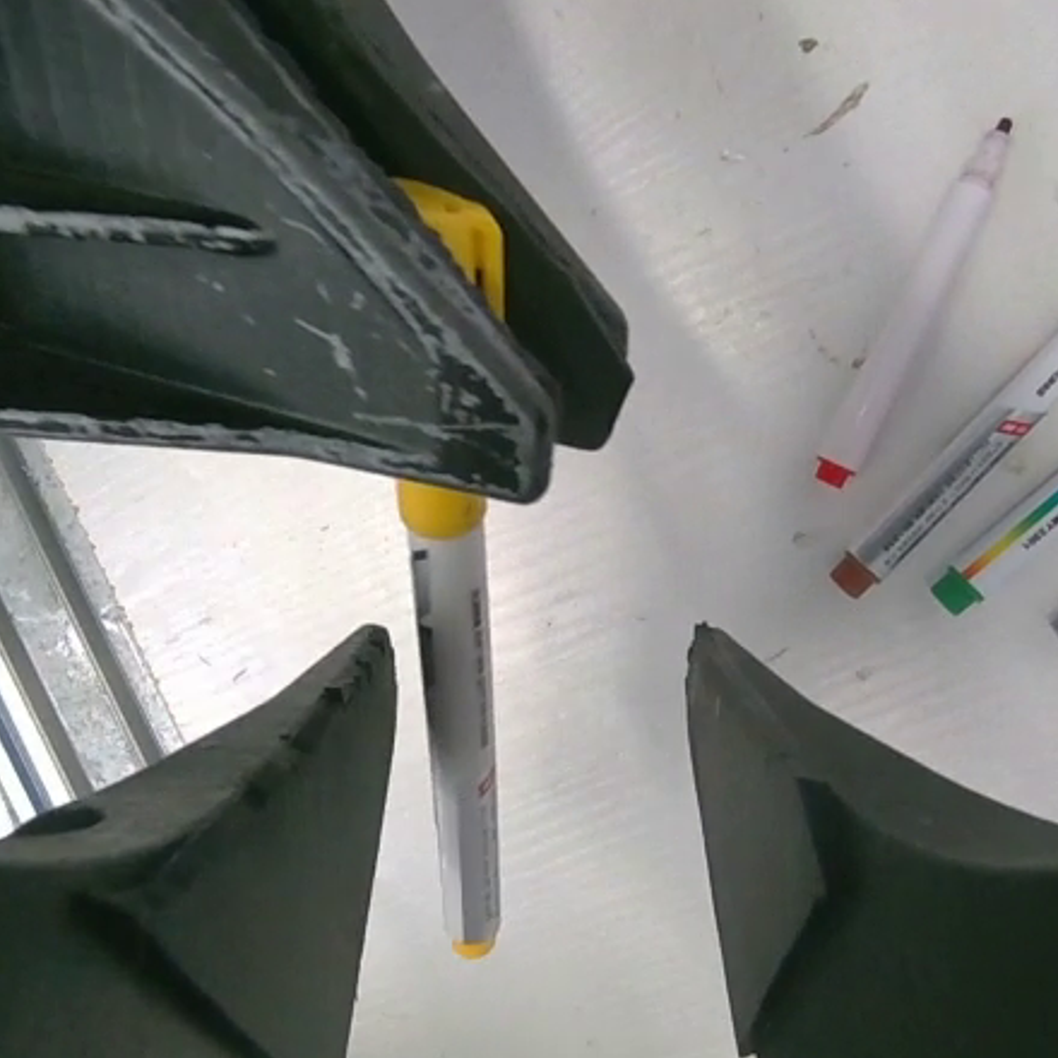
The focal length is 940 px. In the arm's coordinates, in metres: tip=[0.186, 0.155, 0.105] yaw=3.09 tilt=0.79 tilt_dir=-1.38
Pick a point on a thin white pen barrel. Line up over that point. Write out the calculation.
Thin white pen barrel: at (448, 568)
Spot straight below the gripper: (542, 648)
Error right in the picture ≈ -0.004 m
Error up in the picture ≈ 0.018 m
Picture right, in the arm's axes = (cos(yaw), sin(yaw)) = (cos(3.09), sin(3.09)) = (-0.999, 0.052)
Picture up, in the arm's axes = (-sin(yaw), cos(yaw)) = (-0.052, -0.999)
Move = error right * picture right + error up * picture up = -0.004 * (-0.999, 0.052) + 0.018 * (-0.052, -0.999) = (0.003, -0.018) m
Target = tip + move = (0.186, 0.155) + (0.003, -0.018) = (0.189, 0.137) m
Distance to move = sqrt(0.003^2 + (-0.018)^2) = 0.018 m
Lined up already (within 0.02 m)? 0.018 < 0.02, so yes
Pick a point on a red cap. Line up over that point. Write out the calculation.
Red cap: at (828, 472)
Spot straight below the gripper: (542, 648)
Error right in the picture ≈ 0.047 m
Error up in the picture ≈ 0.024 m
Picture right, in the arm's axes = (cos(yaw), sin(yaw)) = (cos(3.09), sin(3.09)) = (-0.999, 0.052)
Picture up, in the arm's axes = (-sin(yaw), cos(yaw)) = (-0.052, -0.999)
Move = error right * picture right + error up * picture up = 0.047 * (-0.999, 0.052) + 0.024 * (-0.052, -0.999) = (-0.048, -0.022) m
Target = tip + move = (0.186, 0.155) + (-0.048, -0.022) = (0.138, 0.133) m
Distance to move = sqrt((-0.048)^2 + (-0.022)^2) = 0.053 m
Lined up already (within 0.02 m)? 0.053 >= 0.02, so no
